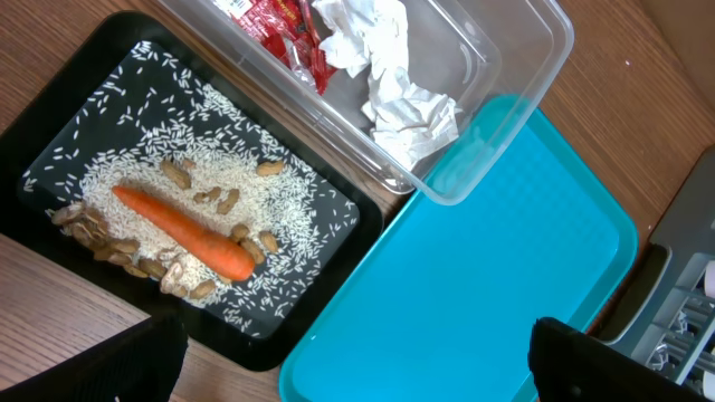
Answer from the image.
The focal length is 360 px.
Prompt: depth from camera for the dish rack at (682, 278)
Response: 441 mm

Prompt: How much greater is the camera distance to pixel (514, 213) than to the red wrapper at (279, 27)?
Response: 117 mm

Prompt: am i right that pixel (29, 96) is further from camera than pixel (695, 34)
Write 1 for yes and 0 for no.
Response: 0

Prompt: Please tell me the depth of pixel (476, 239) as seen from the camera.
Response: 411 mm

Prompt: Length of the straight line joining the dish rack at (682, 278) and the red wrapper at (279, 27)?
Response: 541 mm

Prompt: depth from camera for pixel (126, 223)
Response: 304 mm

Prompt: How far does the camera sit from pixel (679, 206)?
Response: 487 mm

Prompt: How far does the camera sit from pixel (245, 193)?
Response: 331 mm

